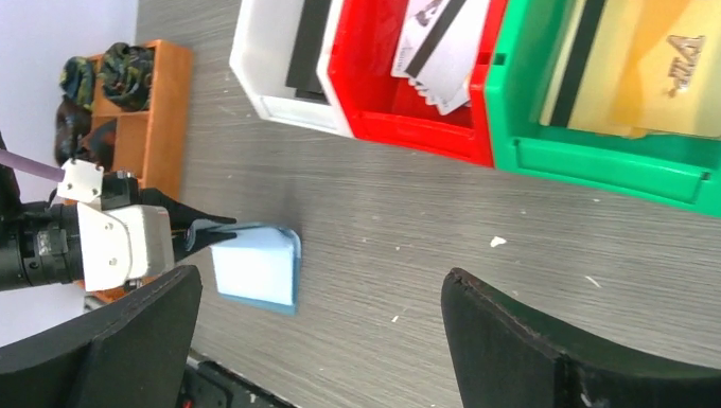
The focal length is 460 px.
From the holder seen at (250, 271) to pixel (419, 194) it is 20.2 cm.
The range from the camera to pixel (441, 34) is 34.0 cm.
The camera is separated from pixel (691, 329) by 26.3 cm.
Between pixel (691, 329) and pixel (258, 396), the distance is 37.9 cm.
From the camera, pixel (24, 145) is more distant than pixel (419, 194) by 27.9 cm.
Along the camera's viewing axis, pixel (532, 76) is 28.0 cm out.
